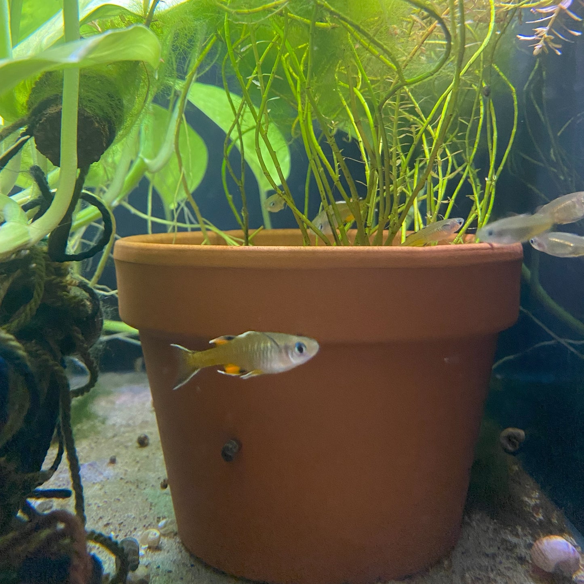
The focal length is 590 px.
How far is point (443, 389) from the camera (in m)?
0.156
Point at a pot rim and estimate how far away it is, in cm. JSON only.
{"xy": [298, 252], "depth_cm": 14.1}
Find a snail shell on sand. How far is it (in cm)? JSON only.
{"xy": [555, 555], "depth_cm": 16.2}
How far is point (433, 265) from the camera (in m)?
0.144
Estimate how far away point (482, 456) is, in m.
0.220
